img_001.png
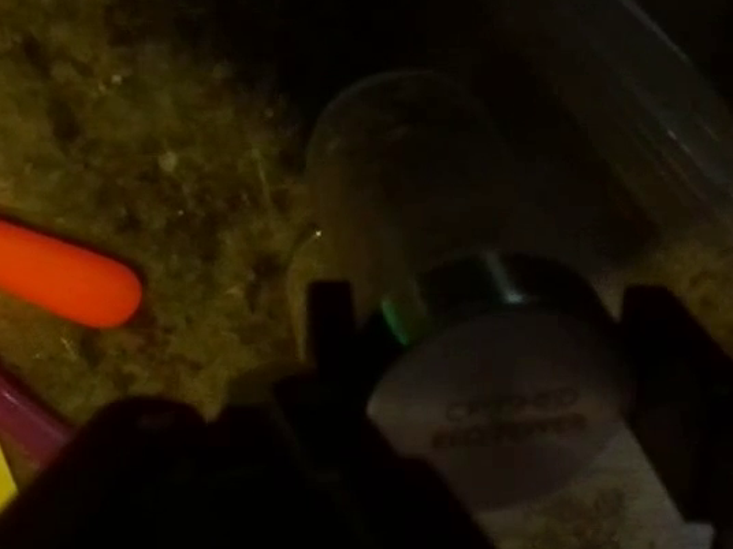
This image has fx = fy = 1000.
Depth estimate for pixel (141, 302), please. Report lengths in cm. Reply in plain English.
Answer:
I'd estimate 29.2 cm.
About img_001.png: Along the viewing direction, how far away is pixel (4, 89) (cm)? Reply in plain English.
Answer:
About 24.1 cm.
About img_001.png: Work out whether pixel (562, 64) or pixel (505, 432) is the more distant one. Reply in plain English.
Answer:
That would be pixel (562, 64).
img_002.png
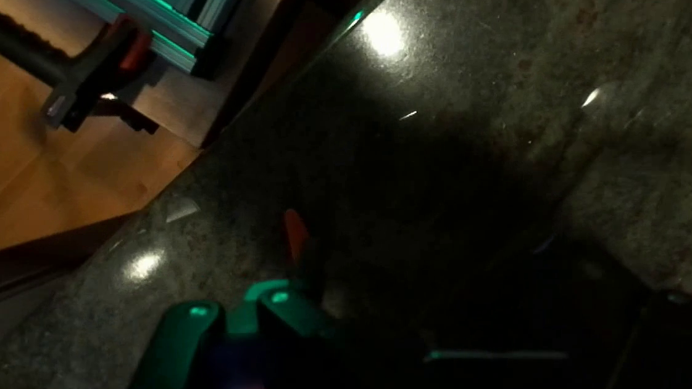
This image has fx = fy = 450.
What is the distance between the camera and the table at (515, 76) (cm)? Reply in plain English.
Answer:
The camera is 36.2 cm from the table at (515, 76).
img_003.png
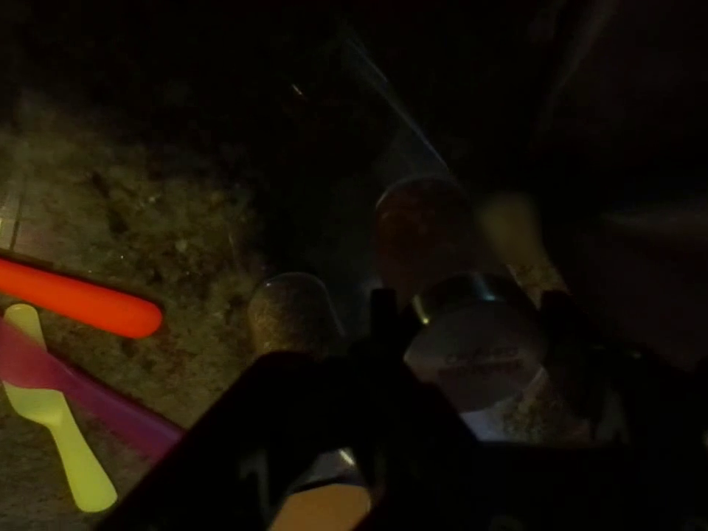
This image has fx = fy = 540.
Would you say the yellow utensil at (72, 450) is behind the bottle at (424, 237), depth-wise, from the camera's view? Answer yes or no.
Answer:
Yes
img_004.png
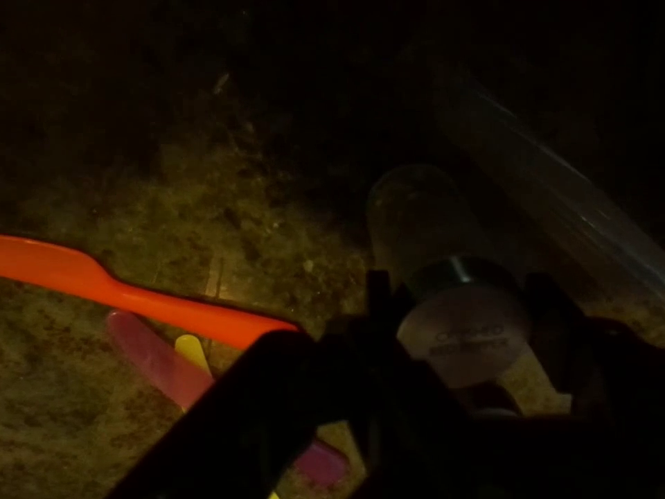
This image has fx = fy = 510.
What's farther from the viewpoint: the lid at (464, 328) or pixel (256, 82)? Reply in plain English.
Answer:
It's pixel (256, 82).
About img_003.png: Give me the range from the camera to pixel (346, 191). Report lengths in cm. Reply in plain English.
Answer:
Its depth is about 26.1 cm.
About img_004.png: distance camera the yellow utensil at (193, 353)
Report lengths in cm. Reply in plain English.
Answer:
It's 26.8 cm away.
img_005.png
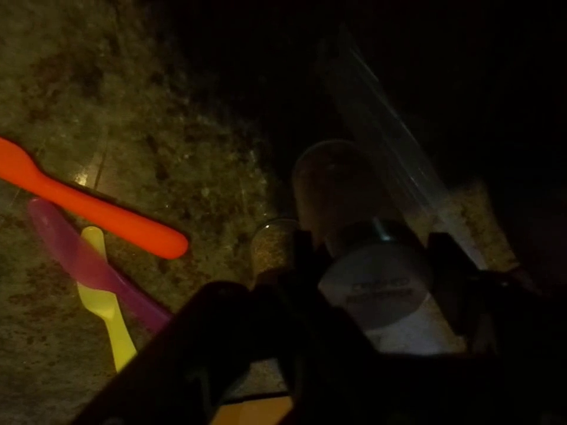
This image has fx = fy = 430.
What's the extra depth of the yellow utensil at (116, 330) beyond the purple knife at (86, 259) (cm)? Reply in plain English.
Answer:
Just about 5.1 cm.
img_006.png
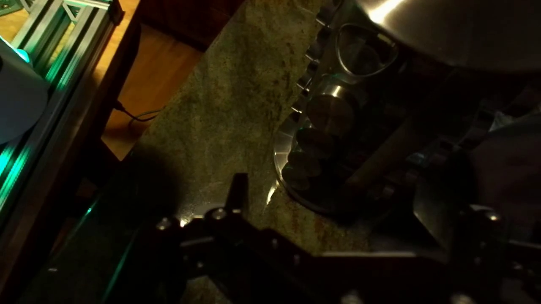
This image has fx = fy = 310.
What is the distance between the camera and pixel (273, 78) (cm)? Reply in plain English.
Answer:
Somewhere near 56.4 cm.
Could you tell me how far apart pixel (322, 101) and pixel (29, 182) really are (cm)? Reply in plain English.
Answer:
That's roughly 43.0 cm.
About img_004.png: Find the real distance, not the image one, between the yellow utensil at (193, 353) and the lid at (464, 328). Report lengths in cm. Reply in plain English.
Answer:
About 16.4 cm apart.
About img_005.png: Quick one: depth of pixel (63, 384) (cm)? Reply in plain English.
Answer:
Somewhere near 36.2 cm.
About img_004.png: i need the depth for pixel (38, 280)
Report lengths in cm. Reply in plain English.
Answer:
Its depth is about 23.6 cm.
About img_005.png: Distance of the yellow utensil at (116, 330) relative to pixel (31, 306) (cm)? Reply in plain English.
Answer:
They're about 6.1 cm apart.
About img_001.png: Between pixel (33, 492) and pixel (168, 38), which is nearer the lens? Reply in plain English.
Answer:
Pixel (33, 492) is in front.
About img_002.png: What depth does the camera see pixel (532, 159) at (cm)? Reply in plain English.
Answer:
Somewhere near 37.0 cm.
